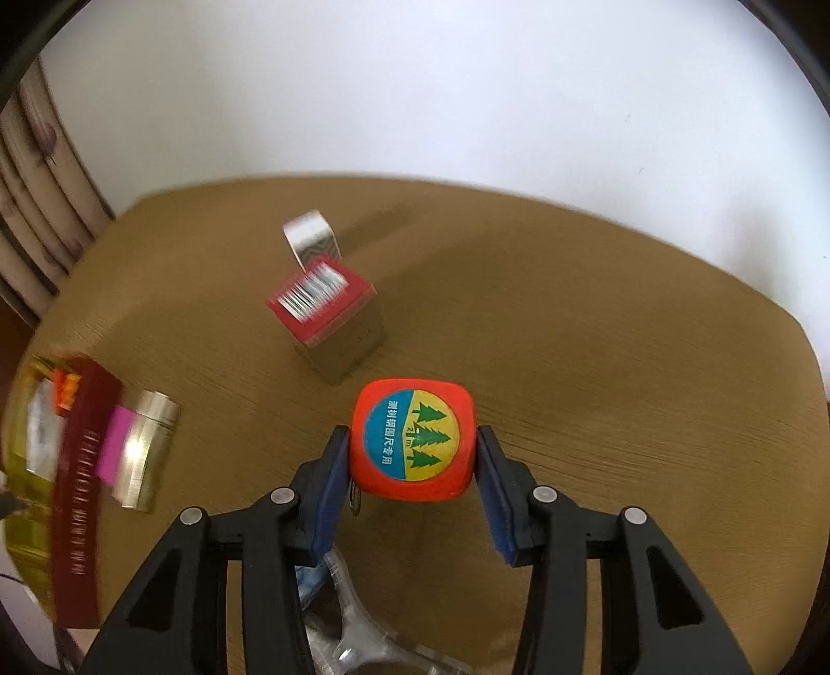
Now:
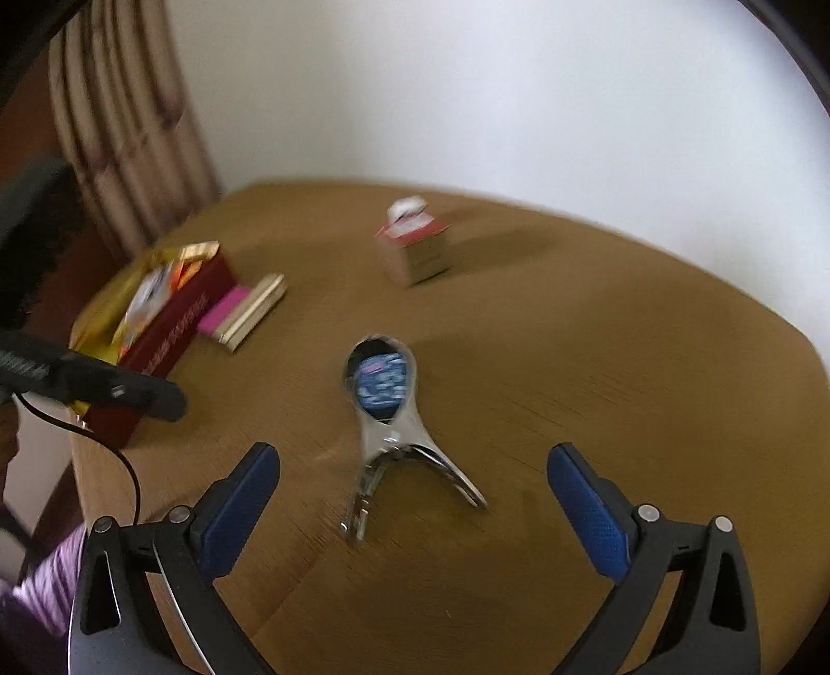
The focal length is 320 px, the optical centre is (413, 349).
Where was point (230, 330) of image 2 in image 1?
[137, 485]
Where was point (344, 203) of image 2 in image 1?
[228, 227]
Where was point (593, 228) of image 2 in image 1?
[557, 219]
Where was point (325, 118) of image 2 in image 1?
[197, 113]
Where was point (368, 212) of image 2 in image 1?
[259, 237]
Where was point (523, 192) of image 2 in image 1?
[458, 175]
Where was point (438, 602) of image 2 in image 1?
out of view
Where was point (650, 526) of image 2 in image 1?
on the gripper
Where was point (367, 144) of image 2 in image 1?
[249, 135]
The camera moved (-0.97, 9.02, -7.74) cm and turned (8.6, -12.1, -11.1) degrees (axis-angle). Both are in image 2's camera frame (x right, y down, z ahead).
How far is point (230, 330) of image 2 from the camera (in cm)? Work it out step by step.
Same point in image 1: (137, 485)
Lens distortion: too large to triangulate
Depth by eye ~ 23.1 cm
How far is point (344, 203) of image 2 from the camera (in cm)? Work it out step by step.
Same point in image 1: (228, 227)
Lens distortion: too large to triangulate
Depth by eye ~ 39.9 cm
